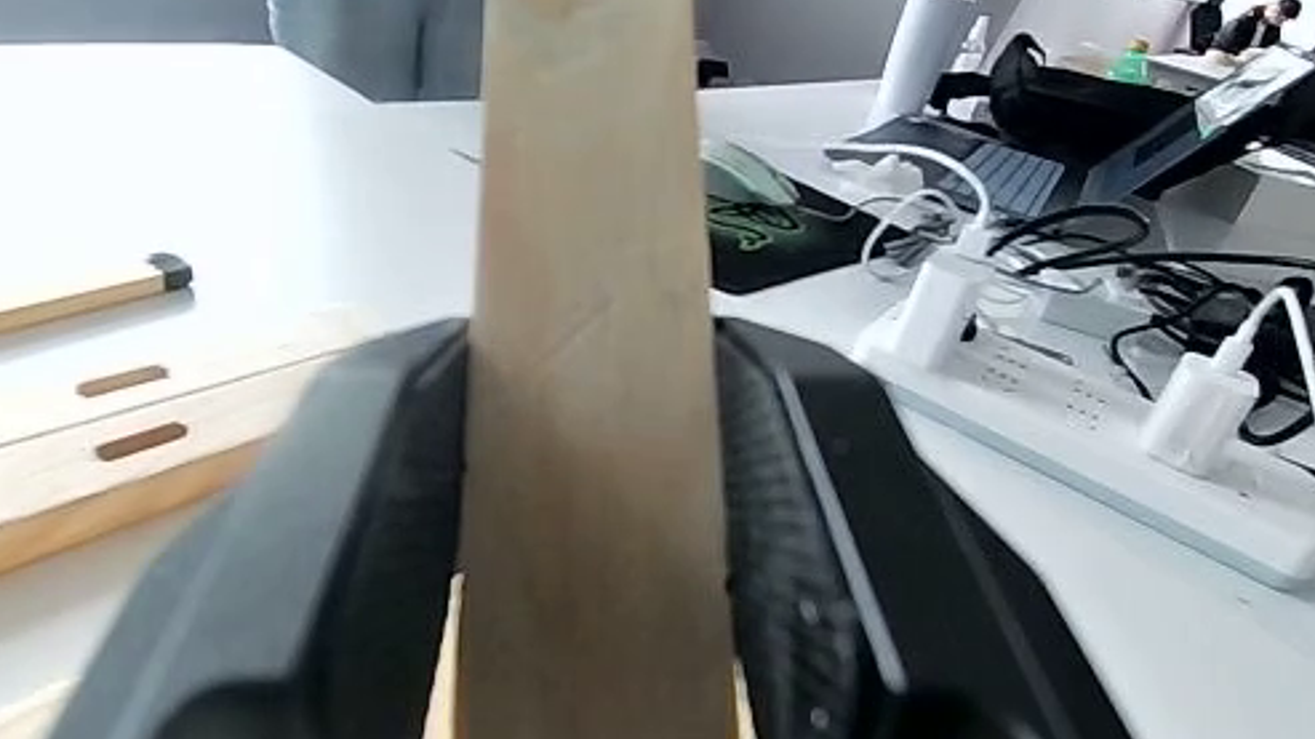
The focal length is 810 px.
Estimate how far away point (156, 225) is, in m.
0.452
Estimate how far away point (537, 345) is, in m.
0.090
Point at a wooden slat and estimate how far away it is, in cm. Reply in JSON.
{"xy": [593, 700], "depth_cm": 7.8}
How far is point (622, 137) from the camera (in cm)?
10.0
